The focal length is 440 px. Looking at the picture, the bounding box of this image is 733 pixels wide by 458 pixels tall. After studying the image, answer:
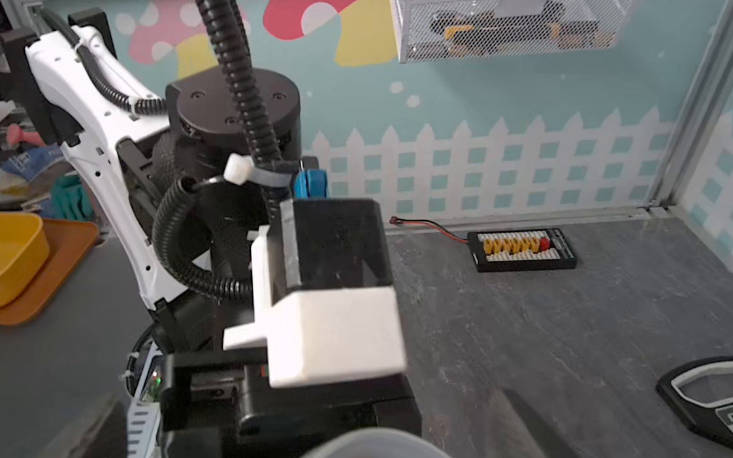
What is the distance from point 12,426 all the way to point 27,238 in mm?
332

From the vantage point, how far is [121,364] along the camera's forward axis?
1.924 ft

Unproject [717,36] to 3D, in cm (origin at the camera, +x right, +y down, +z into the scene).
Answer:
(51.2, -27.1, 71.3)

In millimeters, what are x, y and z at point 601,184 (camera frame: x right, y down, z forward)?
(421, -82, 878)

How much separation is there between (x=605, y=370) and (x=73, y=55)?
0.676 metres

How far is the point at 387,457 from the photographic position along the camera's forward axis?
0.109 metres

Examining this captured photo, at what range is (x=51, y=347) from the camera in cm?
60.0

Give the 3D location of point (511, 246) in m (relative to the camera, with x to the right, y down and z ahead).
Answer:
(0.221, 0.021, 0.743)

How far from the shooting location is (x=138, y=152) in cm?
29.8

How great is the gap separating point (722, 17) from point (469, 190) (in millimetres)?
424

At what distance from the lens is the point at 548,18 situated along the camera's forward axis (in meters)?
0.507

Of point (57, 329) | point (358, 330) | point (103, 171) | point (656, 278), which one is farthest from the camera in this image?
point (656, 278)

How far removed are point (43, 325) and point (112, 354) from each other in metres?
0.143

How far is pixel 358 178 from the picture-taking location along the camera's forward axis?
81.5cm

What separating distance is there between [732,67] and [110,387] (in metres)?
0.992

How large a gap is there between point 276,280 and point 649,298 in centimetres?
70.9

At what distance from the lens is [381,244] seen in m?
0.125

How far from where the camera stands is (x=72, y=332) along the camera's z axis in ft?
2.033

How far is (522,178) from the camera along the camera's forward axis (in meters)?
0.854

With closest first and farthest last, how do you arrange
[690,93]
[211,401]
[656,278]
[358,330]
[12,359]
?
[358,330] < [211,401] < [12,359] < [656,278] < [690,93]

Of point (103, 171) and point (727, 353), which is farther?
point (727, 353)

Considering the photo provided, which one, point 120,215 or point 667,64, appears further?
point 667,64

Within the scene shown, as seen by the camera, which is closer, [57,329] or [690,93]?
[57,329]
